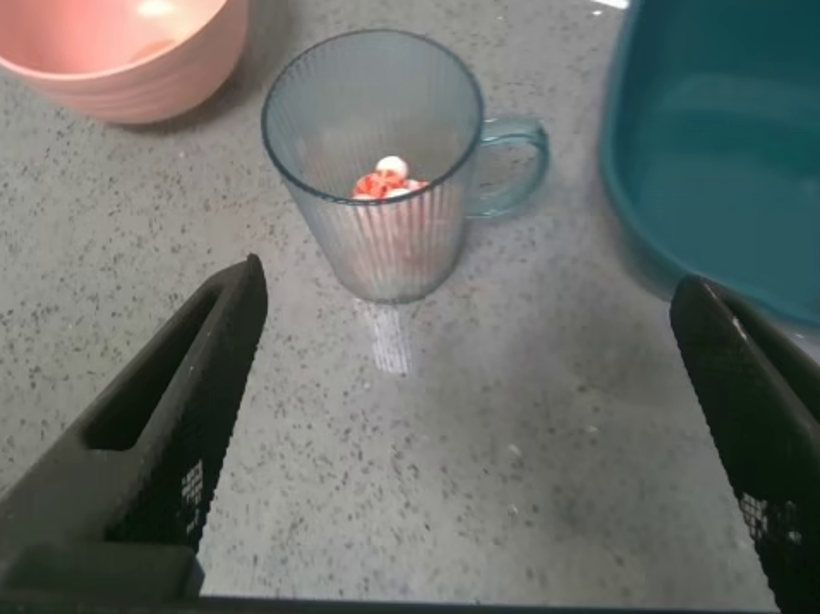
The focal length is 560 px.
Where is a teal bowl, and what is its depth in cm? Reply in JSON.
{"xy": [789, 132], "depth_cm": 32.4}
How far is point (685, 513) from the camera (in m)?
0.252
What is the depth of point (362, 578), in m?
0.246
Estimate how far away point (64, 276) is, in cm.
30.9
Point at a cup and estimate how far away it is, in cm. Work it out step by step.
Position in the image: (374, 98)
Endpoints: (298, 57), (464, 226)
Apparent size = √((464 − 298)² + (226 − 57)²) = 237 px
Actual size ≈ 9.7 cm
Depth = focal length × actual size ÷ apparent size = 560 × 9.7 ÷ 237 = 22.9 cm
